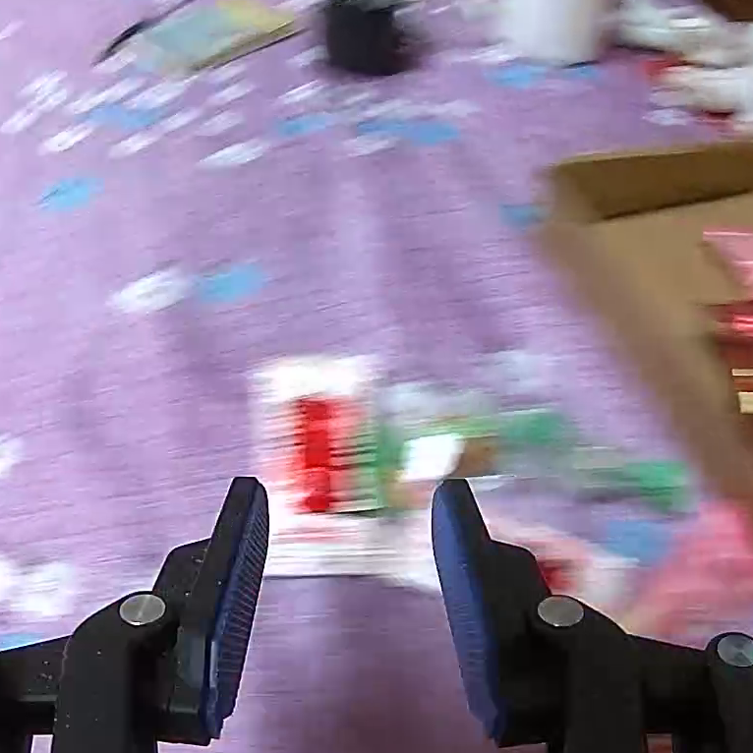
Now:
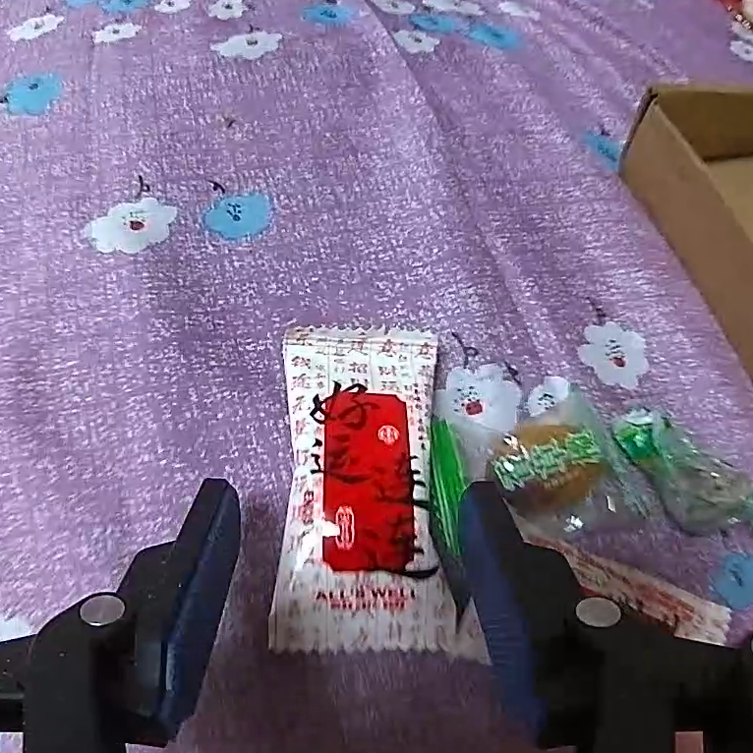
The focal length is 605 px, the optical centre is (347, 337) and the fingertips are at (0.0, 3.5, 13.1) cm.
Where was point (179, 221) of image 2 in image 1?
[188, 289]
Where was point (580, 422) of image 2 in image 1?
[490, 422]
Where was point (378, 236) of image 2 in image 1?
[334, 294]
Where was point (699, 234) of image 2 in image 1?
[588, 275]
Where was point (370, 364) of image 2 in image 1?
[330, 386]
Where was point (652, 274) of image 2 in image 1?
[554, 310]
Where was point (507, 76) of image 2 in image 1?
[440, 166]
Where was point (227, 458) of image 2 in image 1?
[228, 450]
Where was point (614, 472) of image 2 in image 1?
[519, 458]
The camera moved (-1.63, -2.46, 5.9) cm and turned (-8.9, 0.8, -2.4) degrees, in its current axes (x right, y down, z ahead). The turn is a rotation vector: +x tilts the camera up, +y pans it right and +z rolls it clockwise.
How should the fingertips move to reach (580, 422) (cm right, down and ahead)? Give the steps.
In image 1: (490, 422)
Lens distortion: too large to triangulate
Depth ≈ 14.5 cm
Right of the camera ≈ 5.9 cm
Down from the camera ≈ 2.2 cm
Offset = (right, down, depth) - fingertips = (5.9, 2.2, 14.5) - (0.0, 3.5, 13.1) = (5.9, -1.3, 1.4) cm
Between the fingers? no
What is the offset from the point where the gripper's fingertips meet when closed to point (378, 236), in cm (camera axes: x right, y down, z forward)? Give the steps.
In image 1: (334, 294)
Lens distortion: small
Corrected for the turn = (334, 294) rotated by (8.9, -0.8, 2.4) degrees = (329, 197)
Shift in x = 329 - 378 = -49 px
Pixels from centre = 329 - 347 = -18 px
Depth = (focal length * move right - pixels from centre * move ahead) / shift = (605 * (-1.63) - (-18) * 5.9) / (-49) = (-986.15 - (-106.2)) / (-49) = -879.95 / (-49) = 18.0 cm
Right of the camera = (x - centre x) * depth / focal length = (378 - 347) * 18.0 / 605 = 0.9 cm
Down from the camera = (y - centre y) * depth / focal length = (236 - 337) * 18.0 / 605 = -3.0 cm
Offset = (right, down, depth) - fingertips = (0.9, -3.0, 18.0) - (0.0, 3.5, 13.1) = (0.9, -6.5, 4.9) cm
Between the fingers? no
